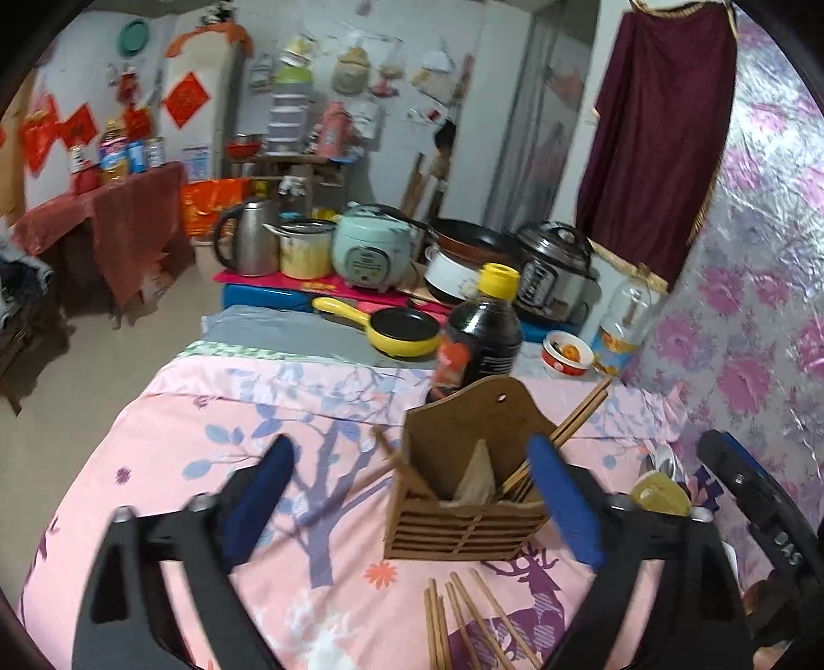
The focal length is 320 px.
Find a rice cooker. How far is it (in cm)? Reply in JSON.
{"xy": [556, 275], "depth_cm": 78.5}
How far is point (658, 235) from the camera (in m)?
0.545
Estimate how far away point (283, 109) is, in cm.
136.8
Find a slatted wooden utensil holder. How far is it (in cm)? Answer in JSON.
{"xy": [496, 410], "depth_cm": 25.4}
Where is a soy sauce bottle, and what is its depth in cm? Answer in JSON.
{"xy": [482, 338], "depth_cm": 26.7}
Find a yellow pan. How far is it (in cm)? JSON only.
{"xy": [396, 331], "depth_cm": 61.5}
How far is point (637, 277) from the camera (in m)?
0.577
